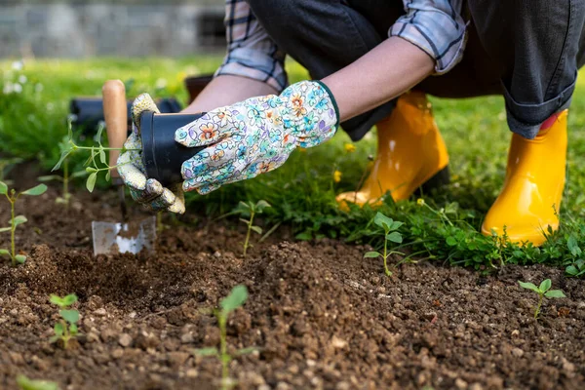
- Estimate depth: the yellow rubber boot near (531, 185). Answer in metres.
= 1.39
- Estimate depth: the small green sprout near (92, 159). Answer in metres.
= 1.23
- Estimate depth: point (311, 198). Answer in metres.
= 1.49
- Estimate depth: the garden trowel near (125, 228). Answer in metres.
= 1.40
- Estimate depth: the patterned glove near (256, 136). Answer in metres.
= 1.21
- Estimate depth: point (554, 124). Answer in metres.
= 1.41
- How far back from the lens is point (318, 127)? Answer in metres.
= 1.26
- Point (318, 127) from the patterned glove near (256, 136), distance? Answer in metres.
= 0.10
